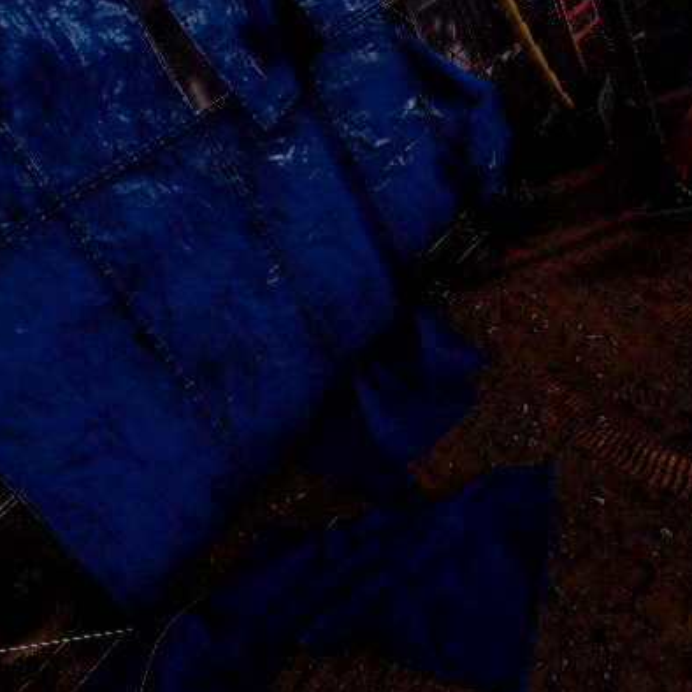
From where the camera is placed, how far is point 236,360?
13.4 m

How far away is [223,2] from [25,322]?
8.78 meters

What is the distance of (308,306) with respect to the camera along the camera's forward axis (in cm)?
1494

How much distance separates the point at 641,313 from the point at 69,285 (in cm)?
1195

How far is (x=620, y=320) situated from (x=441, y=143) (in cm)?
889

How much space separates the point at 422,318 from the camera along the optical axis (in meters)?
16.5

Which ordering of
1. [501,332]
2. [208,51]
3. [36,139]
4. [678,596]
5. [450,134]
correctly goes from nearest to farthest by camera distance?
[678,596] < [36,139] < [208,51] < [501,332] < [450,134]

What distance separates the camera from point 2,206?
9615 millimetres

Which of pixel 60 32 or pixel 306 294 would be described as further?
pixel 306 294

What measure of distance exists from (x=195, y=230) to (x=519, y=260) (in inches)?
377

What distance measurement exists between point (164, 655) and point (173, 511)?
2.87 metres

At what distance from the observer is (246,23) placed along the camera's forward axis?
42.5ft

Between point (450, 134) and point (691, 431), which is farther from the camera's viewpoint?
point (450, 134)

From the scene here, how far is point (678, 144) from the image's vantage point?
1685cm

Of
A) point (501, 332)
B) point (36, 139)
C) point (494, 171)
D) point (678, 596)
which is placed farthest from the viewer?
point (494, 171)

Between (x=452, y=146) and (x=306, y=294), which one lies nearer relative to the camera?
(x=306, y=294)

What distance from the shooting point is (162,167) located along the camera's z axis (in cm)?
1187

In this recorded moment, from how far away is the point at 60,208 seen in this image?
10.4 meters

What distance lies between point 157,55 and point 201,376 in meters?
7.33

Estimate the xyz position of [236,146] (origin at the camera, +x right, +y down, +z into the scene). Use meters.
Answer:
(-2.72, -4.92, 13.21)

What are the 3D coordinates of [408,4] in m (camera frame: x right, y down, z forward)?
(2.21, -12.57, 20.24)

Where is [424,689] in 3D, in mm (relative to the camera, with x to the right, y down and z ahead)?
(1016, 4777, 8515)

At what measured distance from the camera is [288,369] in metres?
14.5
